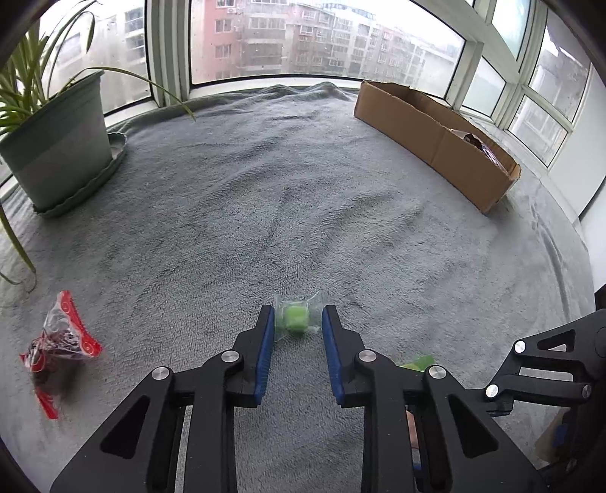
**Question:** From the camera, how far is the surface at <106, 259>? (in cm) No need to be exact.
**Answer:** 13 centimeters.

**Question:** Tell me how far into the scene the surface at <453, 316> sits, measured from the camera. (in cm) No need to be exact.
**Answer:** About 14 centimeters.

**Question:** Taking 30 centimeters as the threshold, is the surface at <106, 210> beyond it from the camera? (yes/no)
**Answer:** No.

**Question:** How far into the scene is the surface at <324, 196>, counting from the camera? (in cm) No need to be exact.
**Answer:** 19 centimeters, roughly.

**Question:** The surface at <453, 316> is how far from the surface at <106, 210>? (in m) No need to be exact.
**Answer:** Best guess: 0.29 meters.

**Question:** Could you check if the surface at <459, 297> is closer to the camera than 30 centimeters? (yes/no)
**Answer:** Yes.

